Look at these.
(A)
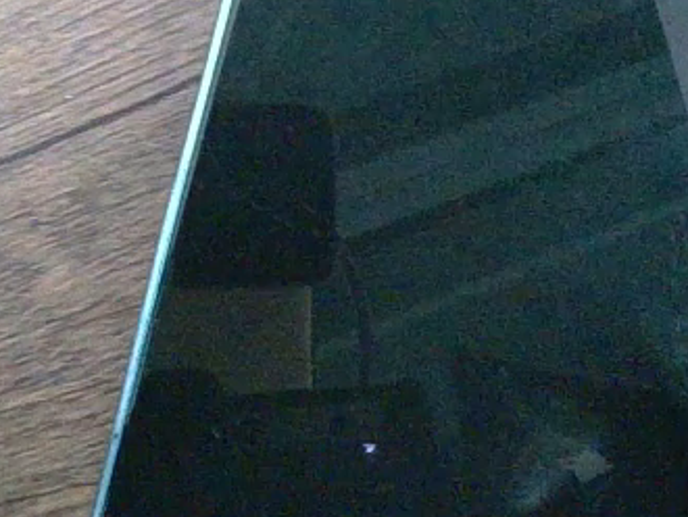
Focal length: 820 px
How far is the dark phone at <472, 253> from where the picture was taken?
0.100 m
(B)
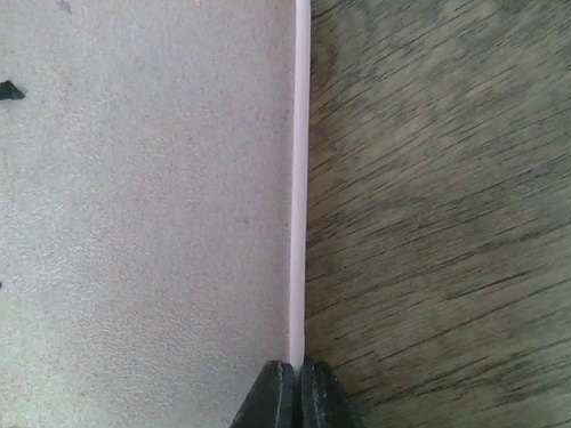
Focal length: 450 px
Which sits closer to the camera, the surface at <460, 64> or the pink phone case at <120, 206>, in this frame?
the surface at <460, 64>
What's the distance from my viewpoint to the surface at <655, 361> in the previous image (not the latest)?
0.105 m
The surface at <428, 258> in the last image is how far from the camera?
0.089 m
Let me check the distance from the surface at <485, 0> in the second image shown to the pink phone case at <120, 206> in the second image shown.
0.091 m
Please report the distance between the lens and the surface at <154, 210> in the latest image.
0.107 m
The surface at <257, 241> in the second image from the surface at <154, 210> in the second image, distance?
0.026 m
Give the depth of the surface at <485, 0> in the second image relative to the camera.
0.086 m
